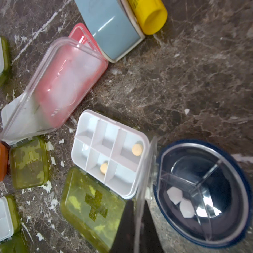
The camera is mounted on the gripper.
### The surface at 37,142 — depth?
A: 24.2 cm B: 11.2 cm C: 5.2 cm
A

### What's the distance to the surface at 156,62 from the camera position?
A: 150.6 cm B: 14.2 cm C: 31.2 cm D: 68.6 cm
B

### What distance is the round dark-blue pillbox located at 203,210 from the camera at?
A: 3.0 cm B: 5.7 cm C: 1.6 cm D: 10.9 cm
D

